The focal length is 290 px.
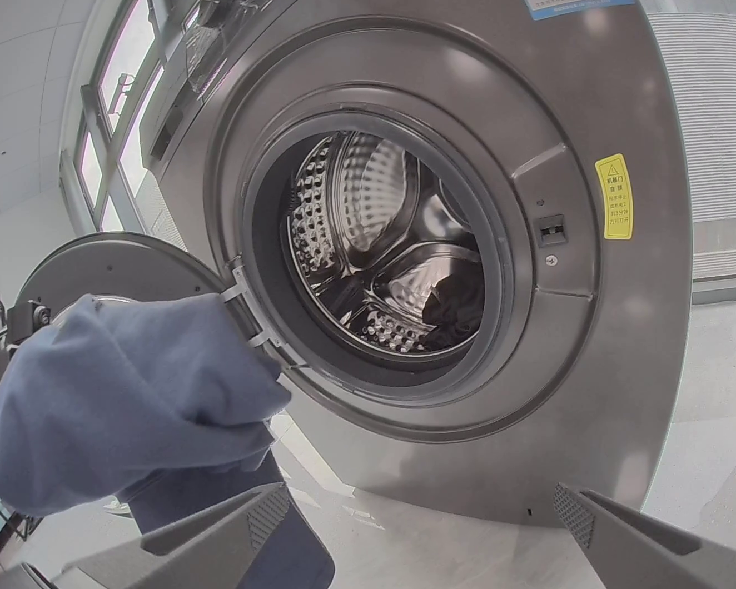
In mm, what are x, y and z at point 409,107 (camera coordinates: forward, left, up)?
(194, -26, 138)

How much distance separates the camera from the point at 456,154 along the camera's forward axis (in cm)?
19.0

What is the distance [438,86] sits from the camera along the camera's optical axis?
176mm

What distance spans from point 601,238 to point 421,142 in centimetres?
14.1

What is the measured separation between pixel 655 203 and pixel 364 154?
0.52m

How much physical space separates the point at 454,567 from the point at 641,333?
454 millimetres

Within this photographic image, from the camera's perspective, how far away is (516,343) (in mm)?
224

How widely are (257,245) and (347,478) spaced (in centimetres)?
50.4

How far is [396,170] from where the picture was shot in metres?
0.52

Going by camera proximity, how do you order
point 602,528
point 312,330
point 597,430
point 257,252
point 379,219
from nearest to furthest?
point 602,528, point 597,430, point 257,252, point 312,330, point 379,219

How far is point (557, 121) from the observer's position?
0.14 m

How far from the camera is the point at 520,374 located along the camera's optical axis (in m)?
0.23

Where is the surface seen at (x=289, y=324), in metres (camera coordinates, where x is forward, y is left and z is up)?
(0.395, 0.109, -0.039)

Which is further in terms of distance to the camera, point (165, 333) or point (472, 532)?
point (472, 532)

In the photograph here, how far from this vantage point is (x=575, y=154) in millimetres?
144

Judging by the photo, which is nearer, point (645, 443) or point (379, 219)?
point (645, 443)

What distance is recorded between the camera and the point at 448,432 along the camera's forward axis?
311 mm

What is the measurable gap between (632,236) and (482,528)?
497 millimetres

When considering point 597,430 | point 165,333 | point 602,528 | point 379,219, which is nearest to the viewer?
point 602,528

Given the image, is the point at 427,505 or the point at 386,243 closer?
the point at 427,505

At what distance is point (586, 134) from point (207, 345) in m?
0.25

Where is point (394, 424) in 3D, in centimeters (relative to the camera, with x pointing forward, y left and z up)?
(36.2, -3.3, -17.4)

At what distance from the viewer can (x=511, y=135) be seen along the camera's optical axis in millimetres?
166
